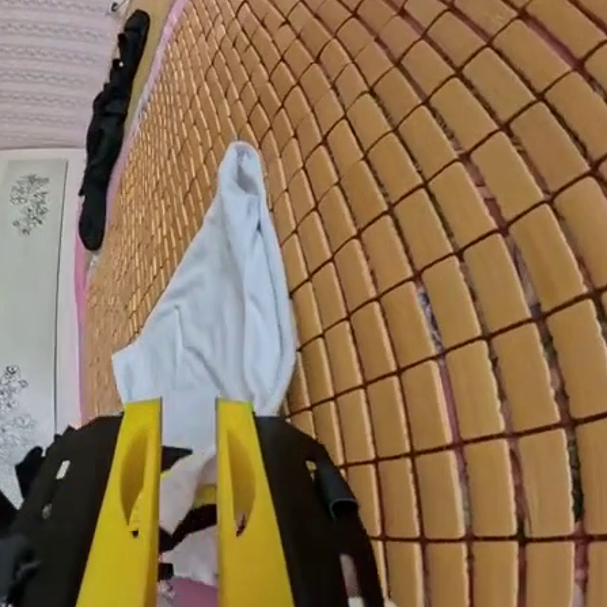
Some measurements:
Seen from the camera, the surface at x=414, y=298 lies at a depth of 0.18 m.
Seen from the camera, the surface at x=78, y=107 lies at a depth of 1.54 m.
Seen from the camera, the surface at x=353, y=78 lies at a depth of 0.23 m.
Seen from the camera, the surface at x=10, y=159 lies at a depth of 1.49 m.
